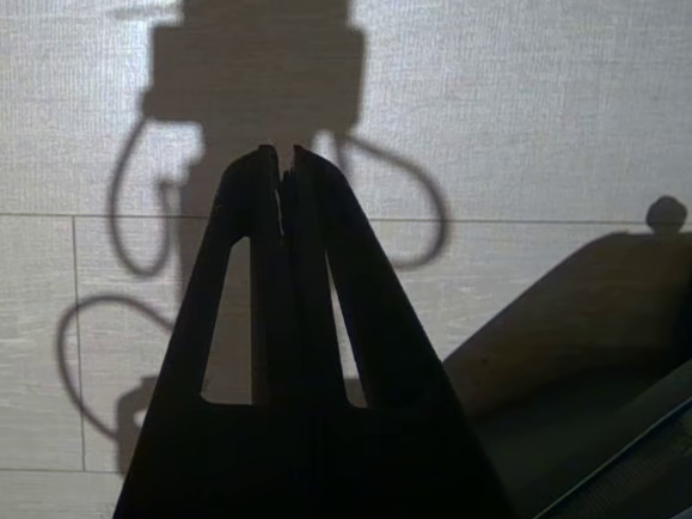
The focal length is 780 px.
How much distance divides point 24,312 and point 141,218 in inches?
4.26

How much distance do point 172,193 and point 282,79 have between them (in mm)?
103

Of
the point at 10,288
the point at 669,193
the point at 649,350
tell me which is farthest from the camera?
the point at 649,350

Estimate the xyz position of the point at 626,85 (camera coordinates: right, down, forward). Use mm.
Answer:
(173, -111, 520)

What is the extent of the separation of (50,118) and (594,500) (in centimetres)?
36.9

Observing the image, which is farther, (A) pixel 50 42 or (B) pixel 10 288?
(B) pixel 10 288

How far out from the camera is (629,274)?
56.2 centimetres

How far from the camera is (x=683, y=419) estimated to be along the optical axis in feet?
1.245

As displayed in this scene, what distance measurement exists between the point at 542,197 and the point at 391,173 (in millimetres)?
101

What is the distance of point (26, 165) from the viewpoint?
48.0 cm

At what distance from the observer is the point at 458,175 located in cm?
52.4

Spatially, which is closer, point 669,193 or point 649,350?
point 669,193

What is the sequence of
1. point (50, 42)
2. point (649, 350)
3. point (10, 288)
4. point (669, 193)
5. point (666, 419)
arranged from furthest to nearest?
point (649, 350), point (669, 193), point (10, 288), point (50, 42), point (666, 419)

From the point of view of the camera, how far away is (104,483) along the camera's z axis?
0.566 meters

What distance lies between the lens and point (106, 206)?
1.629 ft

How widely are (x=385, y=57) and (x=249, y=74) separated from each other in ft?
0.282

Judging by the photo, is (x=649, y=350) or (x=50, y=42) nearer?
(x=50, y=42)

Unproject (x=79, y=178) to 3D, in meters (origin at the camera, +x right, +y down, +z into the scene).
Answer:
(-0.175, -0.053, 0.488)

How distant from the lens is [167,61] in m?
0.472

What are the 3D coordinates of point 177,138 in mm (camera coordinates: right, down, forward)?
(-109, -78, 489)

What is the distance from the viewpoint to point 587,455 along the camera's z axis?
401 mm

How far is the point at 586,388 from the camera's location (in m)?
0.558

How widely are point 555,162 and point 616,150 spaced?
0.039m
